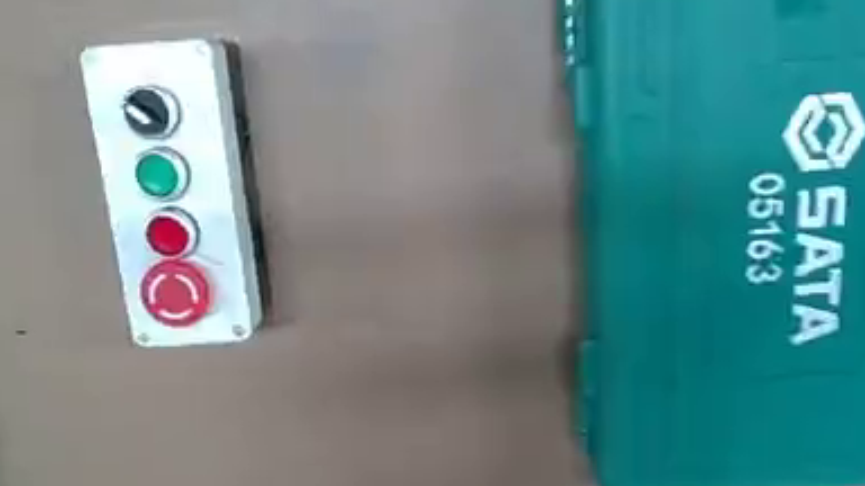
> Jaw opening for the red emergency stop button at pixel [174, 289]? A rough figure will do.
38 millimeters
